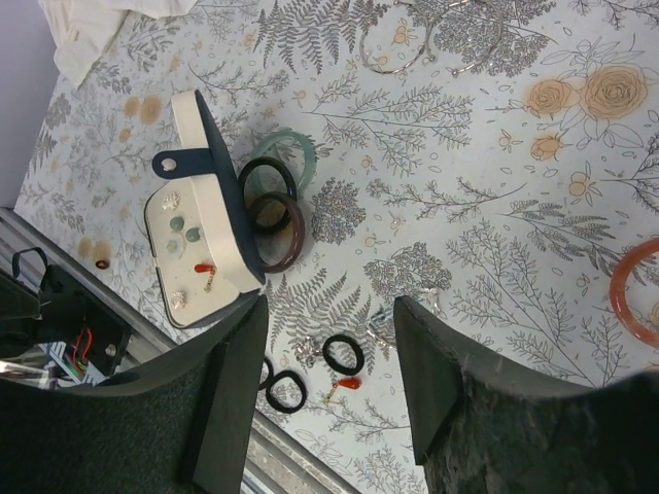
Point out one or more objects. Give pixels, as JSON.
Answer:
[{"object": "orange bangle", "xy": [630, 293]}, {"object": "black ring", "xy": [342, 353]}]

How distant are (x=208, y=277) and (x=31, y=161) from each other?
470 mm

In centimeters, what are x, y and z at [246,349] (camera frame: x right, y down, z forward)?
(-2.4, 2.7, 11.2)

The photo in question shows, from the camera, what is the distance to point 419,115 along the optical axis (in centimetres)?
34.8

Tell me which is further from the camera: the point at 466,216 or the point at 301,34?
the point at 301,34

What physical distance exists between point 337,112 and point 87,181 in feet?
1.30

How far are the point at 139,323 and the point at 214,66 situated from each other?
0.32 meters

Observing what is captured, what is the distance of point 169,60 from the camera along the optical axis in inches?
19.93

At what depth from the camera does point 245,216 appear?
386 millimetres

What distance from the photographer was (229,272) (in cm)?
28.9

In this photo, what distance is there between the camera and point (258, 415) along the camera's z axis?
1.296ft

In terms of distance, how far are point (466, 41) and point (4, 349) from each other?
0.56 m

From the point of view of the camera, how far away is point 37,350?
0.58m

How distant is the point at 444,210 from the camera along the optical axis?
1.083ft

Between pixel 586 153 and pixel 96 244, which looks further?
pixel 96 244

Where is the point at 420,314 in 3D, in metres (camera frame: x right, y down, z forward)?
(0.026, 0.018, 0.119)

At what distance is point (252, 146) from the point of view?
16.90 inches

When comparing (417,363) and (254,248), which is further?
(254,248)
